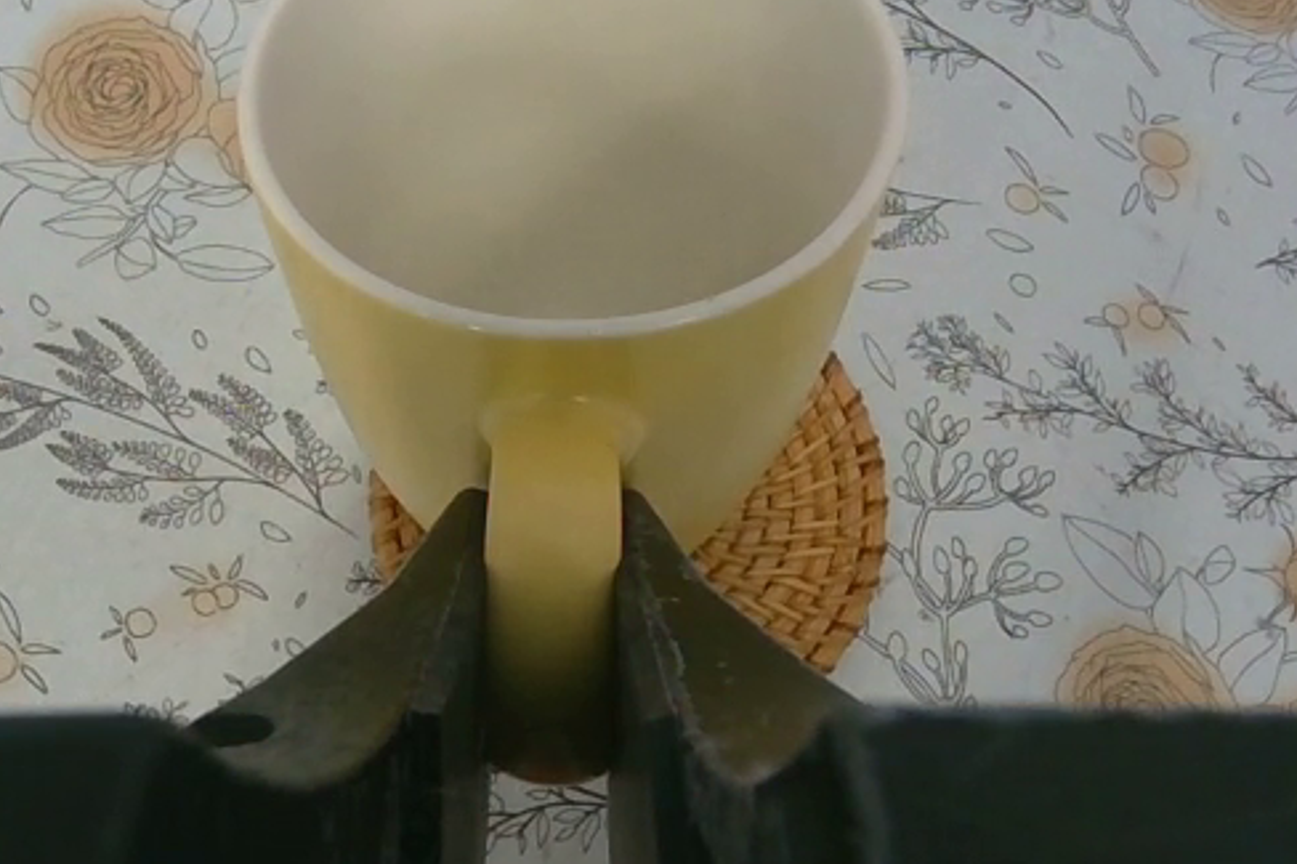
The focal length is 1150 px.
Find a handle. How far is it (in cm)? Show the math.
Location: (556, 439)
Edges: (550, 782), (558, 402)
Size in the image = √((558 - 550)² + (782 - 402)²) = 380 px
True size ≈ 4.0 cm
Depth = focal length · true size / size in the image = 1150 · 4.0 / 380 = 12.1 cm
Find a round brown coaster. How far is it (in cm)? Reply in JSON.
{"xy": [790, 559], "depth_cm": 23.5}
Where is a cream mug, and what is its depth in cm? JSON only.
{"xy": [572, 89], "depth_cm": 17.5}
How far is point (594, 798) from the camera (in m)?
0.22
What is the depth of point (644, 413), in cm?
12.8
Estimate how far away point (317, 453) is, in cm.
23.7
